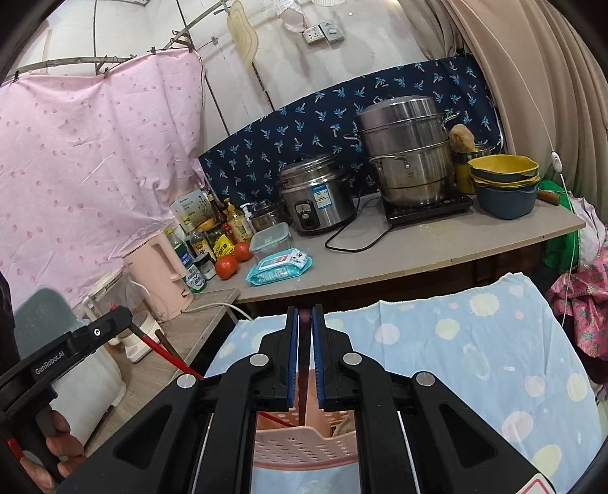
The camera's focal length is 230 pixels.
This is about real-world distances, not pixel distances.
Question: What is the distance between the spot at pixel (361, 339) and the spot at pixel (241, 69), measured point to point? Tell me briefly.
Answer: approx 129.3 cm

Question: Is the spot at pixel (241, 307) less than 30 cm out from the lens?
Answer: no

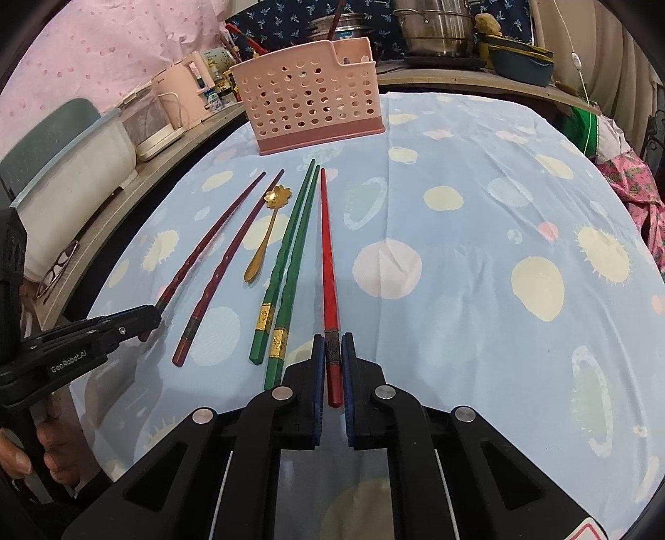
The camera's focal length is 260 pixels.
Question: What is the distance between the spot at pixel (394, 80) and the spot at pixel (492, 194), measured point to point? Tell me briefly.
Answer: approx 54.0 cm

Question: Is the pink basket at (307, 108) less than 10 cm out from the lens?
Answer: no

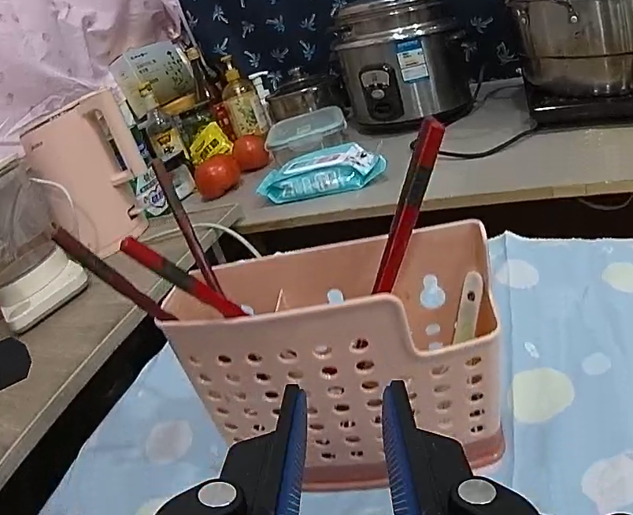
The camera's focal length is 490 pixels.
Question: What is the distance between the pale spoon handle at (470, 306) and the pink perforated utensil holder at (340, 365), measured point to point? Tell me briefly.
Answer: approx 9.1 cm

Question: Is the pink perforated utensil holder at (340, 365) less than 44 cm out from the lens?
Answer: yes

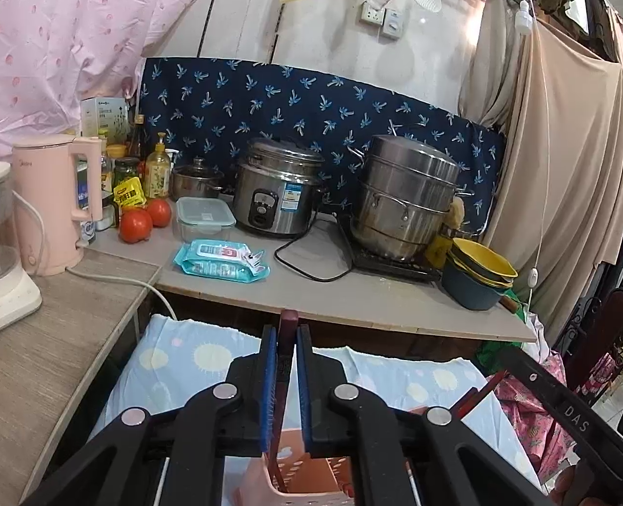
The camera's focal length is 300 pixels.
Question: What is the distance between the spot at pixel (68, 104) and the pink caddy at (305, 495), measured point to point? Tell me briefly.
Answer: approx 95.2 cm

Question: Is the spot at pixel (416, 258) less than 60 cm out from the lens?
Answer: no

